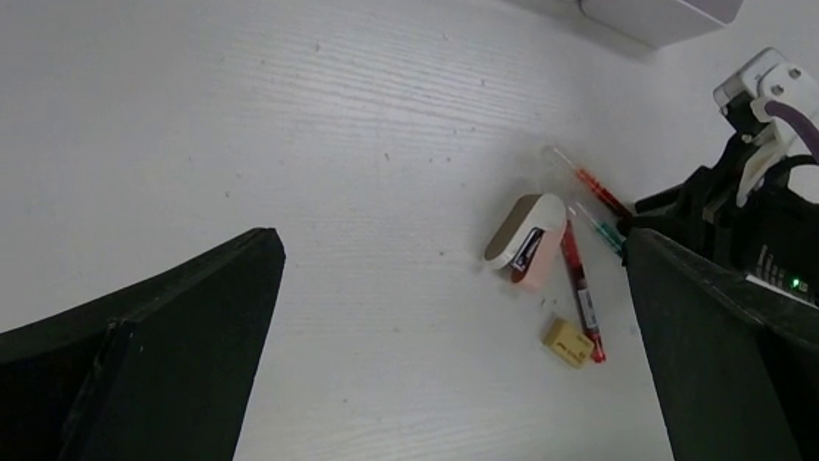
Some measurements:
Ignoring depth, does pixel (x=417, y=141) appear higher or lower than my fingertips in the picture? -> Higher.
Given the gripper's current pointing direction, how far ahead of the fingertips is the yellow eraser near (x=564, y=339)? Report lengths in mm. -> 87 millimeters.
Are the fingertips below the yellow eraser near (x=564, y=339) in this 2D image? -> No.
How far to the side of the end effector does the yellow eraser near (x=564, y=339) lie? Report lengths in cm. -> 7.0 centimeters right.
